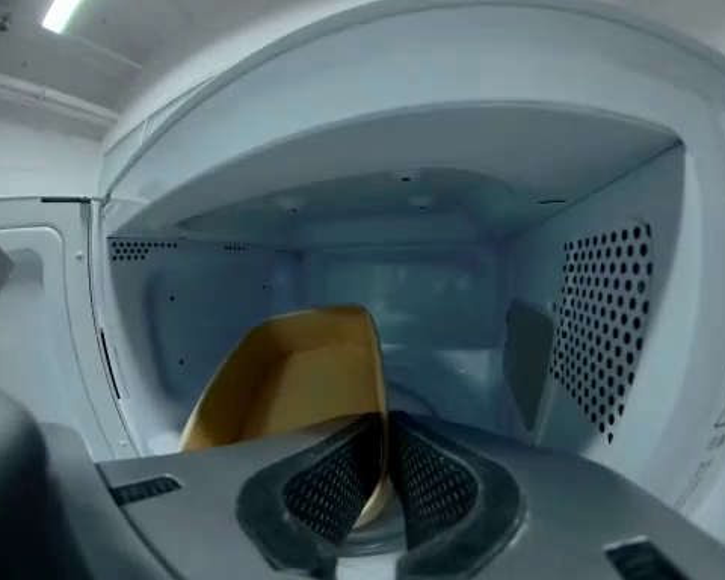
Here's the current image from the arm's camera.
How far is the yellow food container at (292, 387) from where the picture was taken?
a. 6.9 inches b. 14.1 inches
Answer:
a
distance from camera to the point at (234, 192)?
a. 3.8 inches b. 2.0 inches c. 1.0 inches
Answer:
a
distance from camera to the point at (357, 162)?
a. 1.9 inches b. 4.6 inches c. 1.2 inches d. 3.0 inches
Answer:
d
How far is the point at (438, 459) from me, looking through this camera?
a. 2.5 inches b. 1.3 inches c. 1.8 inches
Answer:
a
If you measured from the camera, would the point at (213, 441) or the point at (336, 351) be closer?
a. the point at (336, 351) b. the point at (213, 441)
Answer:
b
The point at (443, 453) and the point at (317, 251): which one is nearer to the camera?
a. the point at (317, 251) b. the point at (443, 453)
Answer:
b
